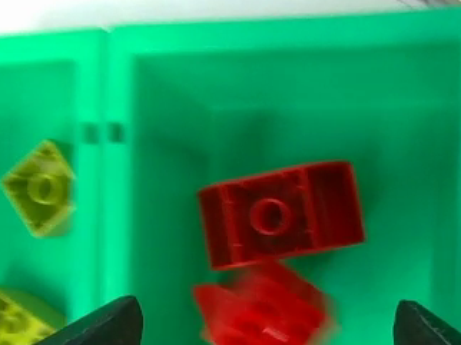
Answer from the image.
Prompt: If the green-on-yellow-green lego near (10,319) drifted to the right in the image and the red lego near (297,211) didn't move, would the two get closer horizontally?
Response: Yes

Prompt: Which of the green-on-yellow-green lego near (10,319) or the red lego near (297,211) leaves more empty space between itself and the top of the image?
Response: The green-on-yellow-green lego

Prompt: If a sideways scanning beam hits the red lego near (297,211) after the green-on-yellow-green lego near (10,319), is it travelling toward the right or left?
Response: Right

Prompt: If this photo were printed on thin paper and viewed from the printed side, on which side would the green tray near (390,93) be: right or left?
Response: Right

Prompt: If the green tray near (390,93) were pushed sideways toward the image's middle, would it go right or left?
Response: Left

